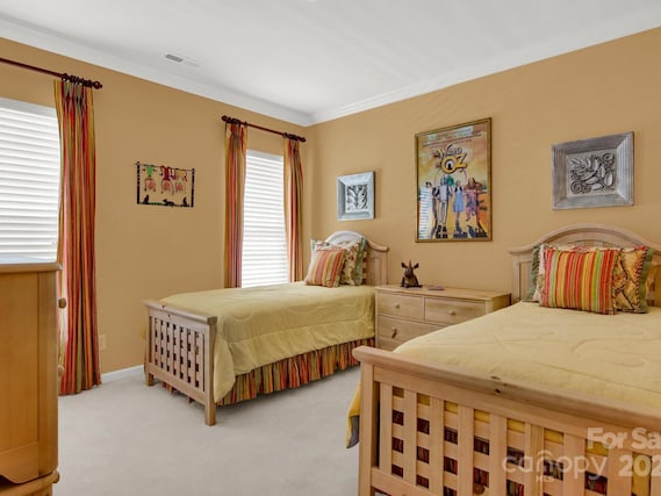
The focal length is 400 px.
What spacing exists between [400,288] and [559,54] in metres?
2.19

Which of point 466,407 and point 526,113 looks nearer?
point 466,407

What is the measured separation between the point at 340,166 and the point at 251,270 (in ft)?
5.04

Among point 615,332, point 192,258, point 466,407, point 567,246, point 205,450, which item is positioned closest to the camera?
point 466,407

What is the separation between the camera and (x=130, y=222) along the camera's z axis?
11.3ft

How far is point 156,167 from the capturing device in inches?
142

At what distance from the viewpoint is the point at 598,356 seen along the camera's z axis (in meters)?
1.43

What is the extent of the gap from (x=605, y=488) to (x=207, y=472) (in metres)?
1.66

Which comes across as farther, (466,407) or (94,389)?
(94,389)

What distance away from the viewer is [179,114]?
3.76 meters

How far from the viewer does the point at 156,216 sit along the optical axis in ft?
11.8

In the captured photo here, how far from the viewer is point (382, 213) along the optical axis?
4.18m

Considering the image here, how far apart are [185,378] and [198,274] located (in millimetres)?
1355

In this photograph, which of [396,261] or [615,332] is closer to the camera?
[615,332]

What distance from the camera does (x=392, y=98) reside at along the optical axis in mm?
4058

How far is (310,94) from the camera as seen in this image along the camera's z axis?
4183 mm

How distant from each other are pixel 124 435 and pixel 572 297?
2.75 metres

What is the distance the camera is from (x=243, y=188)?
4.15 metres

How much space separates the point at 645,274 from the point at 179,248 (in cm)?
357

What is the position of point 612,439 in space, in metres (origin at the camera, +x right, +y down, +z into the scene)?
(0.74, 0.50, 1.04)

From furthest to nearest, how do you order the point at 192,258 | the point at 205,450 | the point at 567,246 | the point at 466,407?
the point at 192,258
the point at 567,246
the point at 205,450
the point at 466,407

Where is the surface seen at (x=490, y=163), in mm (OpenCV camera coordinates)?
(1358, -718, 3377)

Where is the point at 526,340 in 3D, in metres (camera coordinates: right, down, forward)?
(0.81, 0.38, 1.64)
